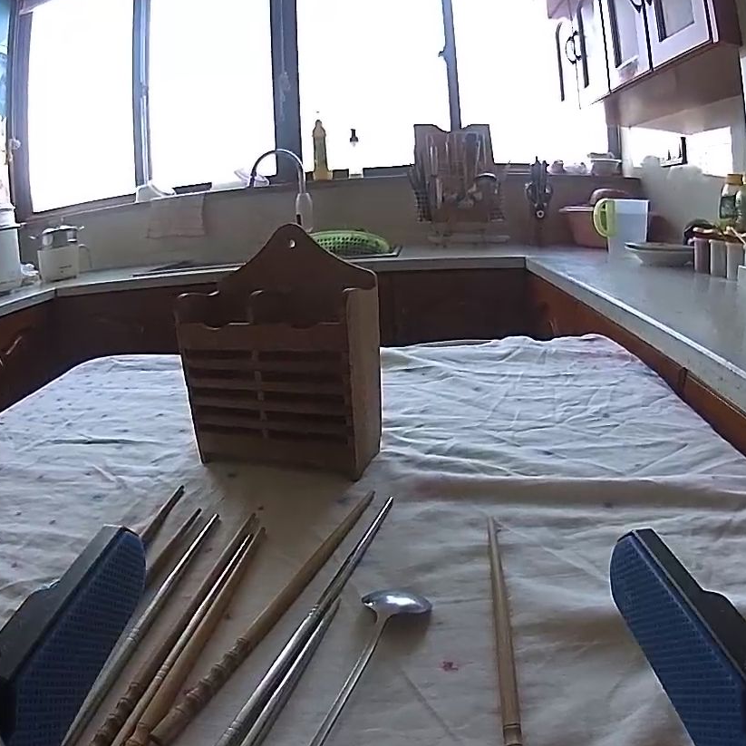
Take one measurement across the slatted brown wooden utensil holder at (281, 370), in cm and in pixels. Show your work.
True size ≈ 18.9 cm
Edges: (275, 230), (279, 466)
Apparent size = sqrt((279 - 275)^2 + (466 - 230)^2) = 236 px
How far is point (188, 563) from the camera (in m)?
0.303
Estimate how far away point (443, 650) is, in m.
0.231
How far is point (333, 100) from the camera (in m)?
2.020
